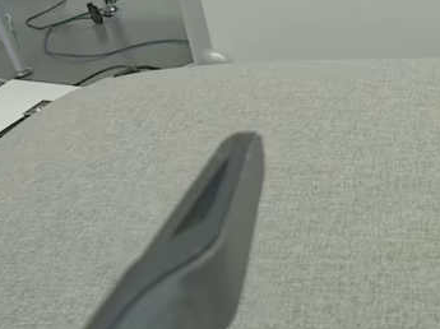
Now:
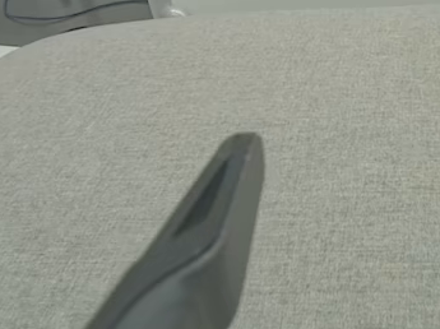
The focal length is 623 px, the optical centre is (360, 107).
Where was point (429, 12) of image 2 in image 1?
out of view
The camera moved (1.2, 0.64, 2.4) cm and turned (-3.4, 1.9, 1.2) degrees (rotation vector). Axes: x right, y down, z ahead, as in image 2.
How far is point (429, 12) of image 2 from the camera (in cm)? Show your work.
In image 1: out of view, so can't triangulate
Estimated depth ≈ 42.4 cm
